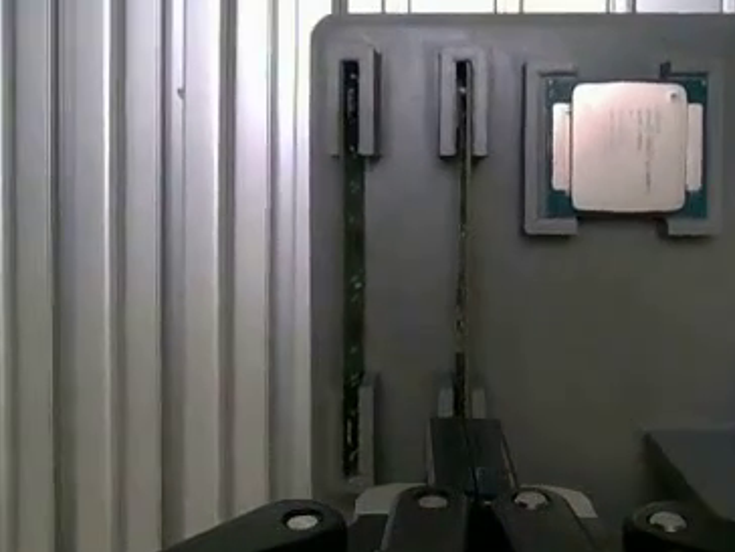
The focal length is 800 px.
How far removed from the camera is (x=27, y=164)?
0.29m

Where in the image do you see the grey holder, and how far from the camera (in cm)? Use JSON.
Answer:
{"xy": [606, 371], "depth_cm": 27.5}

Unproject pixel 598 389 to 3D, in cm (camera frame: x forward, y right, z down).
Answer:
(27.6, 8.0, 3.9)

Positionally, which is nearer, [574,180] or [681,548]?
[681,548]

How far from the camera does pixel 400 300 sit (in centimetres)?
27.7

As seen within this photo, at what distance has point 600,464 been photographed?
279 mm

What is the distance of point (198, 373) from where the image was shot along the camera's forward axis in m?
0.30

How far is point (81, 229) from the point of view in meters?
0.29

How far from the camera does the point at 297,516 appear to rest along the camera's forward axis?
0.359 feet

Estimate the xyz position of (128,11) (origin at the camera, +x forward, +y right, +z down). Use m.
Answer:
(0.282, -0.086, -0.095)

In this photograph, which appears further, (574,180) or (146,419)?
(146,419)

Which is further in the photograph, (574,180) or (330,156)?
(330,156)

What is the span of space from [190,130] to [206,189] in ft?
0.07

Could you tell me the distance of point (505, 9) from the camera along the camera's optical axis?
0.27 metres

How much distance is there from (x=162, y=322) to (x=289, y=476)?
0.07 meters

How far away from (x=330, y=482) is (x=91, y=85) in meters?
0.17

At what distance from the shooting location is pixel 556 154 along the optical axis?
255 mm

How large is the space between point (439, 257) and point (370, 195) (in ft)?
0.10
